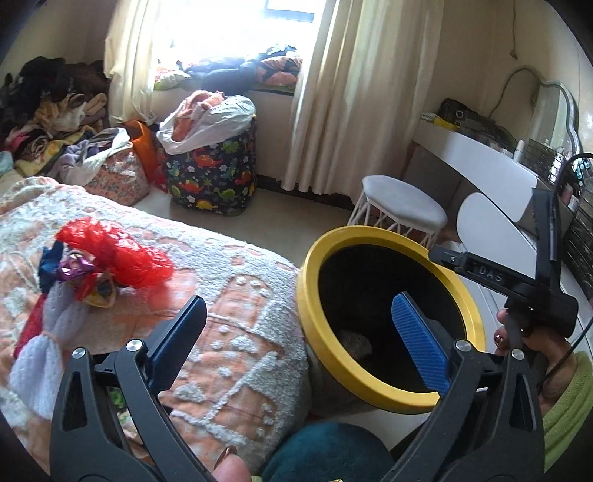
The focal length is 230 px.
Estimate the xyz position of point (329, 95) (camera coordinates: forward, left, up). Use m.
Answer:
(0.985, -0.166, 0.711)

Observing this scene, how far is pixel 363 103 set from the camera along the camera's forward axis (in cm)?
101.9

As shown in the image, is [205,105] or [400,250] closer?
[400,250]

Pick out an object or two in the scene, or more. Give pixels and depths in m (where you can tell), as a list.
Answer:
- white foam net (48, 356)
- dinosaur-print bag (211, 170): 0.982 m
- red plastic bag (115, 252): 0.169 m

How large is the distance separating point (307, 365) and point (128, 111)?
1.733 m

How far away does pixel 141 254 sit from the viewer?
0.601ft

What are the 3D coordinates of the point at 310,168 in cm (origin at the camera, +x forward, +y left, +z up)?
(122.2, -7.8, 37.7)

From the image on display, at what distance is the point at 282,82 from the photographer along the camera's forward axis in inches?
42.65

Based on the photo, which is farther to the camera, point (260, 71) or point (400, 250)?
point (260, 71)

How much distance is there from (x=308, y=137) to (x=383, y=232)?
0.939 metres

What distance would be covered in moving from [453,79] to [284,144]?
1.128 metres

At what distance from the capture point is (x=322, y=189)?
1.302 metres

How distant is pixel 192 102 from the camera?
0.874 meters

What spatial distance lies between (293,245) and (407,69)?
1.103m

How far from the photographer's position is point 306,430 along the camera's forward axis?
162 mm

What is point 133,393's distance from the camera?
1.57 inches

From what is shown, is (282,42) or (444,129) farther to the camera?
(282,42)

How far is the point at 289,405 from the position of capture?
0.590ft
